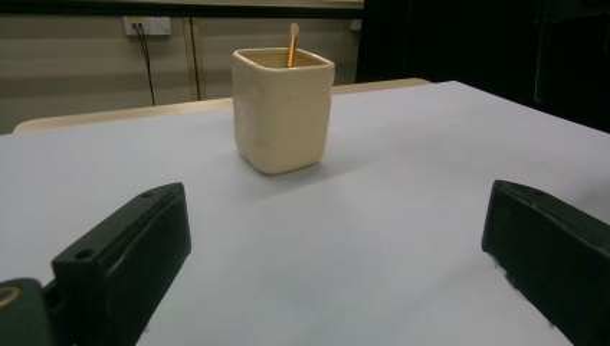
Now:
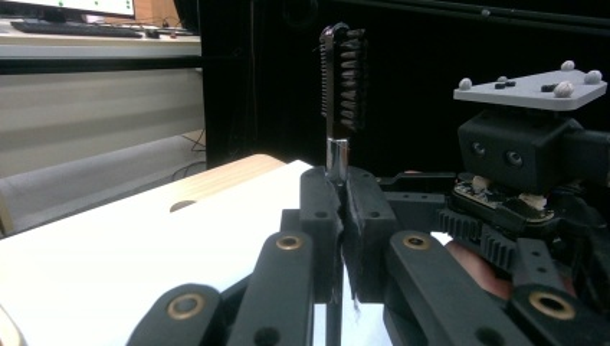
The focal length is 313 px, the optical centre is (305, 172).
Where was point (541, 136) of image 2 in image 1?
moved
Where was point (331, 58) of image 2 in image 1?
moved
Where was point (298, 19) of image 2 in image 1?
out of view
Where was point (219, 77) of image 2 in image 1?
[375, 30]
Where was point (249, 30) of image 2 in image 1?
out of view
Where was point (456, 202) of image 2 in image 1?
moved
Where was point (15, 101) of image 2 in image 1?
[223, 47]
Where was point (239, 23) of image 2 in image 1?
out of view
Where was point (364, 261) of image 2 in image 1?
moved
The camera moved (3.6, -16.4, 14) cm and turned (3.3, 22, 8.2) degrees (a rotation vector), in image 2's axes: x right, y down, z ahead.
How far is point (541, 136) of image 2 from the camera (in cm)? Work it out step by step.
Match in image 1: it moved, so can't triangulate
Depth by eye ≈ 13.8 cm
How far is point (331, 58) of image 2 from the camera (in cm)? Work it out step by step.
Match in image 1: it moved, so can't triangulate
Depth by eye ≈ 8.8 cm
